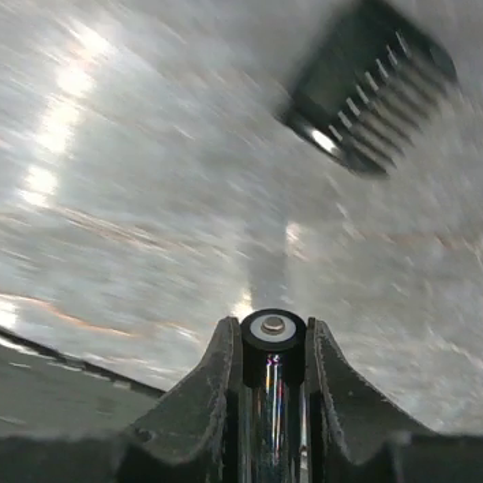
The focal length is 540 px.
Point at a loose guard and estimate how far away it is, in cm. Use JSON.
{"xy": [370, 82], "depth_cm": 17.0}
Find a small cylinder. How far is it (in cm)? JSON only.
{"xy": [272, 427], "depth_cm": 13.3}
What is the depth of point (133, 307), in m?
0.21
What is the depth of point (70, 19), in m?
0.17
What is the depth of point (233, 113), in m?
0.18
